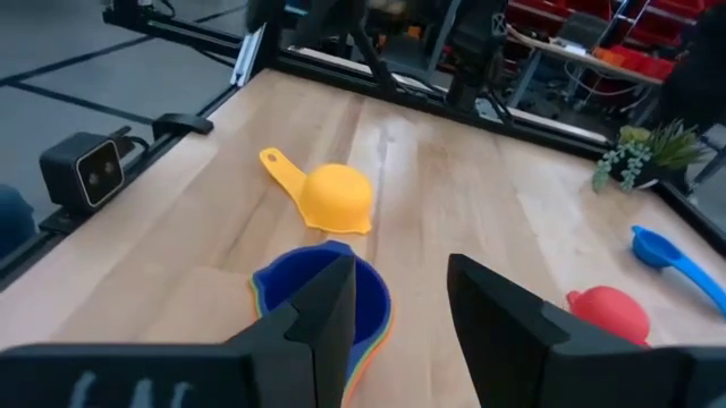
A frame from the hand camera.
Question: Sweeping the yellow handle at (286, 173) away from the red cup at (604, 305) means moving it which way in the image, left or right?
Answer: left

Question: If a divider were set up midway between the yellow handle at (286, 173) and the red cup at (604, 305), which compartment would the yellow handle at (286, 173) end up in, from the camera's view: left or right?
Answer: left

